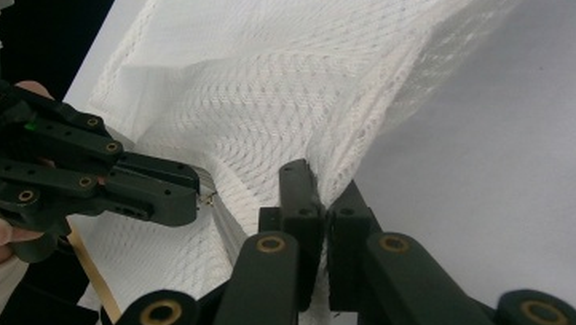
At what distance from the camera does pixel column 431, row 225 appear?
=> Approx. 12.5 centimeters.
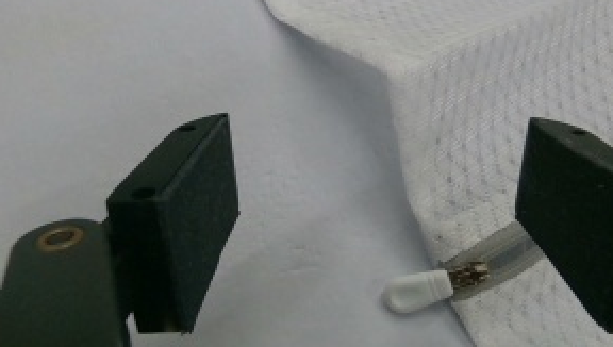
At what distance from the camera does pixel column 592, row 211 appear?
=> Approx. 8.0 centimeters.
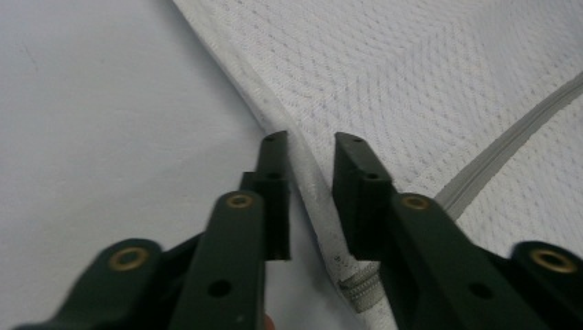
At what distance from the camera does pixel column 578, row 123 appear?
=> Approx. 17.3 centimeters.
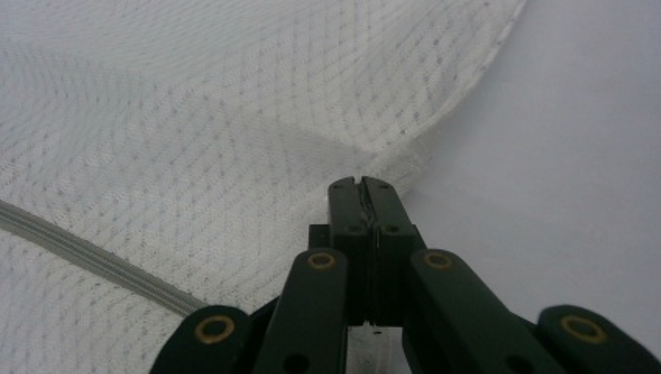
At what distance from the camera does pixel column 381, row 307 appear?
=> Approx. 7.7 centimeters.
